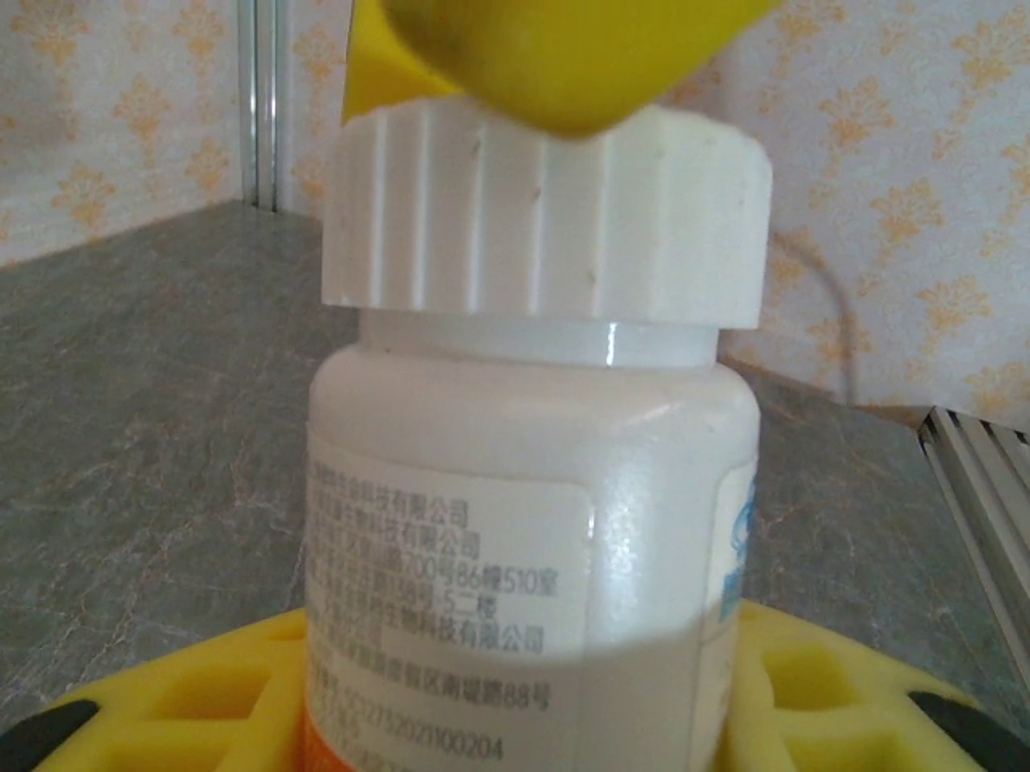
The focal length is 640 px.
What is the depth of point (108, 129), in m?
0.524
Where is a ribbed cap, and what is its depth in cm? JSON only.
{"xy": [462, 209], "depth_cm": 5.0}
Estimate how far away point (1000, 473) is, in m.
0.505
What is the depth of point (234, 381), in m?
0.409
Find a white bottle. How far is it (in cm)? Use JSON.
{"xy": [535, 438], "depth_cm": 4.9}
